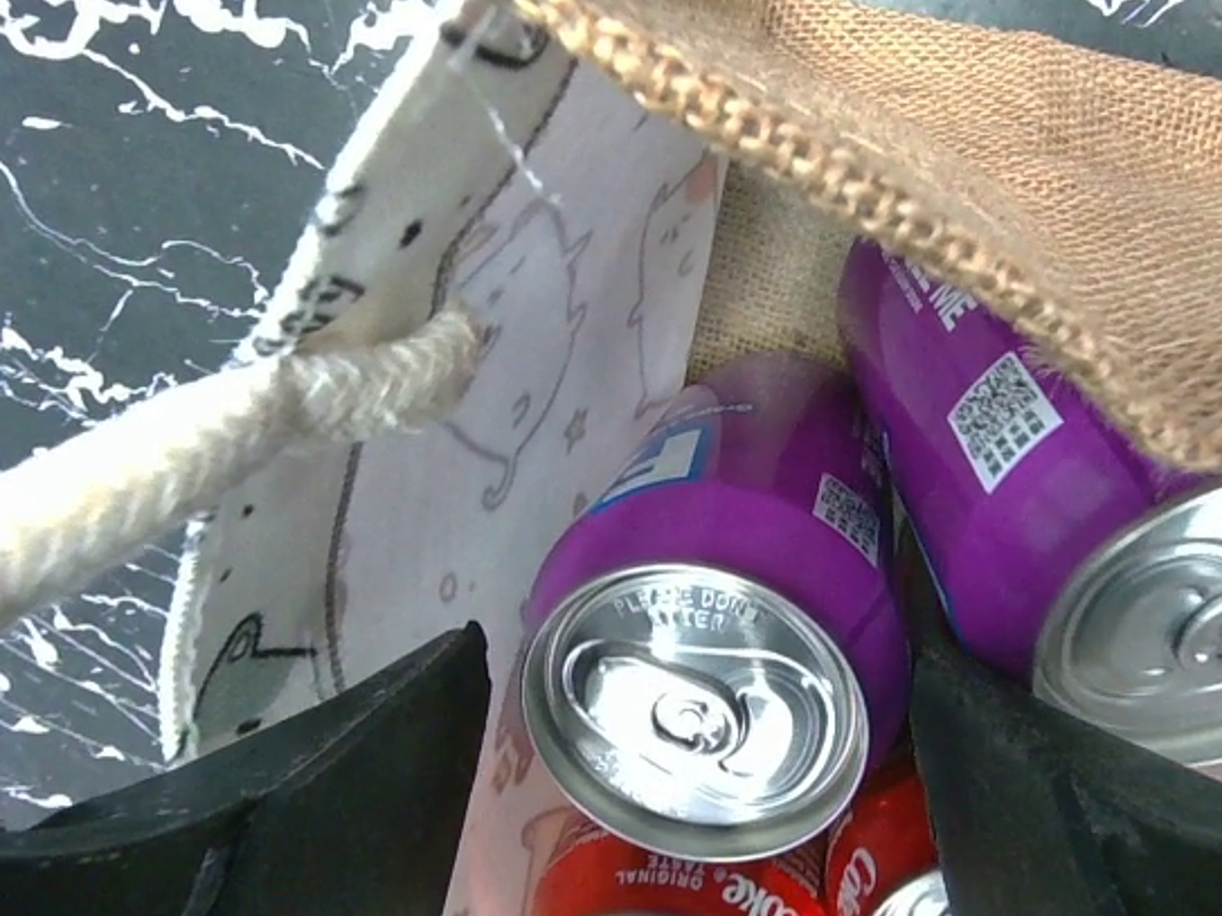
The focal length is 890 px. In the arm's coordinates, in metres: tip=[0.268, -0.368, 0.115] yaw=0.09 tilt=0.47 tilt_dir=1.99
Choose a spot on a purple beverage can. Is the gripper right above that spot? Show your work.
Purple beverage can: pixel (716, 687)
Where the gripper would land: (693, 649)
Offset right in the image ≈ 0.006 m
Offset up in the image ≈ 0.004 m
Image right, in the arm's axes = (cos(yaw), sin(yaw)) = (cos(0.09), sin(0.09)) = (0.996, 0.090)
Image up, in the arm's axes = (-sin(yaw), cos(yaw)) = (-0.090, 0.996)
Move = offset right × image right + offset up × image up = 0.006 × (0.996, 0.090) + 0.004 × (-0.090, 0.996) = (0.006, 0.005) m
Target = tip + move = (0.268, -0.368) + (0.006, 0.005) = (0.274, -0.363) m
Length of the move = √(0.006² + 0.005²) = 0.008 m
Lined up (within 0.02 m)? 0.008 < 0.02, so yes
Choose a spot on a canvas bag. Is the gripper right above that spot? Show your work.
Canvas bag: pixel (502, 149)
Where the gripper would land: (693, 649)
Offset right in the image ≈ -0.011 m
Offset up in the image ≈ 0.078 m
Image right, in the arm's axes = (cos(yaw), sin(yaw)) = (cos(0.09), sin(0.09)) = (0.996, 0.090)
Image up, in the arm's axes = (-sin(yaw), cos(yaw)) = (-0.090, 0.996)
Move = offset right × image right + offset up × image up = -0.011 × (0.996, 0.090) + 0.078 × (-0.090, 0.996) = (-0.018, 0.077) m
Target = tip + move = (0.268, -0.368) + (-0.018, 0.077) = (0.250, -0.291) m
Length of the move = √((-0.018)² + 0.077²) = 0.079 m
Lined up (within 0.02 m)? 0.079 ≥ 0.02, so no
